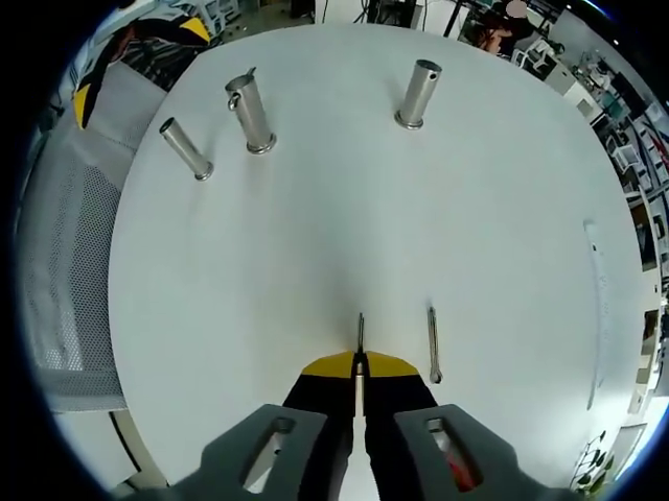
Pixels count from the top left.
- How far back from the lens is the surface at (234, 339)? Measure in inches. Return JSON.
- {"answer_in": 4.8}
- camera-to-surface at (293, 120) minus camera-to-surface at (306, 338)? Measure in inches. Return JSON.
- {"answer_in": 1.5}
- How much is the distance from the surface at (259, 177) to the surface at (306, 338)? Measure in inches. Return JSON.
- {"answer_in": 4.6}
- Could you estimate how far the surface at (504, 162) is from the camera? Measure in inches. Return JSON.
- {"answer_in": 6.6}
